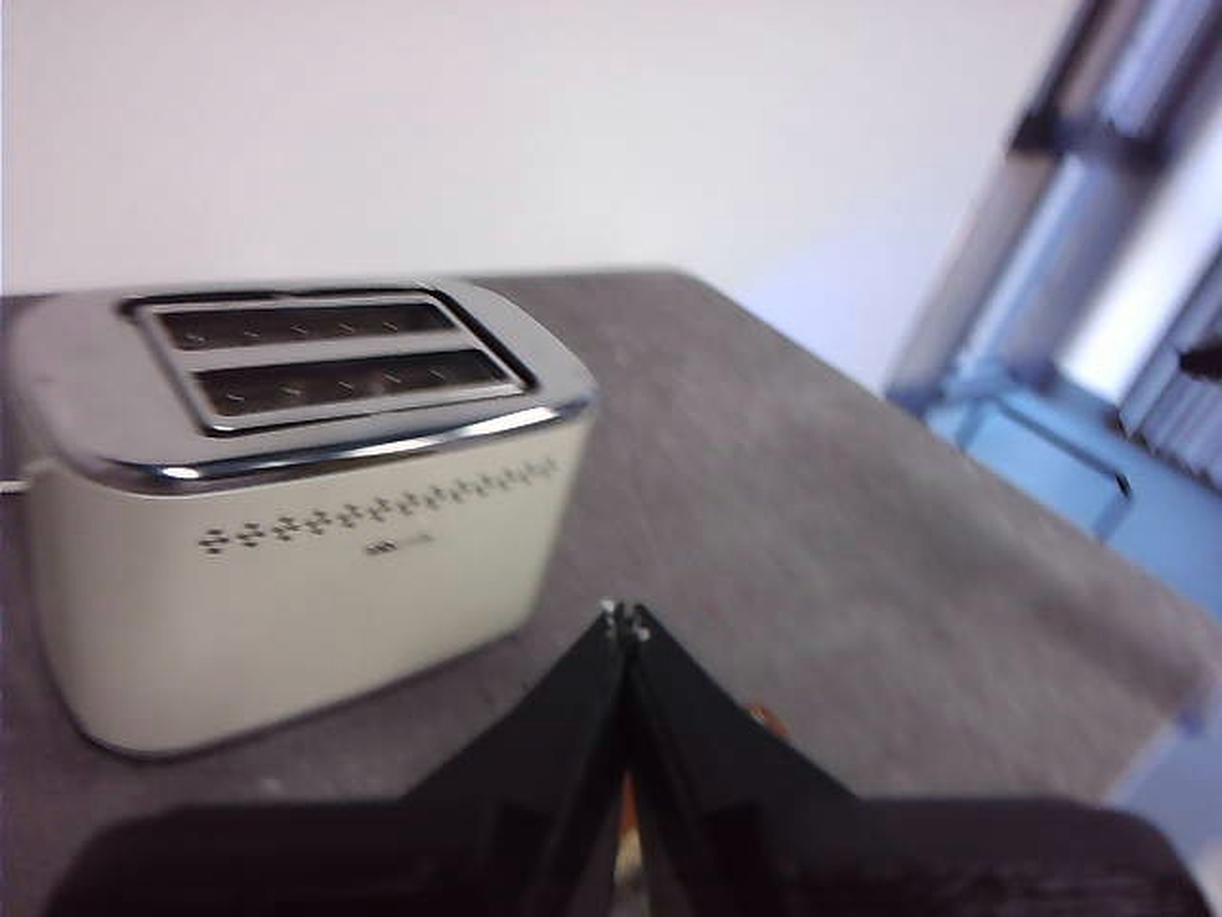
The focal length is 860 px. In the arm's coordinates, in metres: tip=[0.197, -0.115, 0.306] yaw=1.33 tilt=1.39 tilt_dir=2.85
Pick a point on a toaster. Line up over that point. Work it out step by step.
Toaster: at (289, 497)
Spot straight below the gripper: below the image
Gap right in the image ≈ -0.104 m
Gap up in the image ≈ 0.185 m
Image right, in the arm's axes = (cos(yaw), sin(yaw)) = (cos(1.33), sin(1.33)) = (0.238, 0.971)
Image up, in the arm's axes = (-sin(yaw), cos(yaw)) = (-0.971, 0.238)
Move = gap right × image right + gap up × image up = -0.104 × (0.238, 0.971) + 0.185 × (-0.971, 0.238) = (-0.204, -0.057) m
Target = tip + move = (0.197, -0.115) + (-0.204, -0.057) = (-0.007, -0.172) m
Distance to move = √((-0.204)² + (-0.057)²) = 0.212 m
Lined up before the move (within 0.02 m)? 0.212 ≥ 0.02, so no
